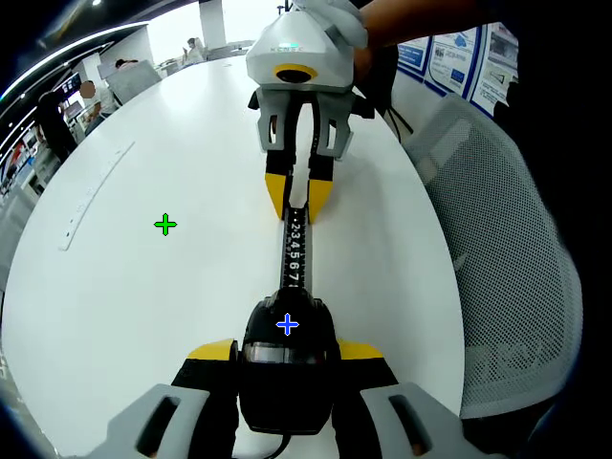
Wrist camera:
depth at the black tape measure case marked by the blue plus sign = 9.3 cm
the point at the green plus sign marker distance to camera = 21.3 cm
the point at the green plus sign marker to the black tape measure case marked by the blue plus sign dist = 20.7 cm
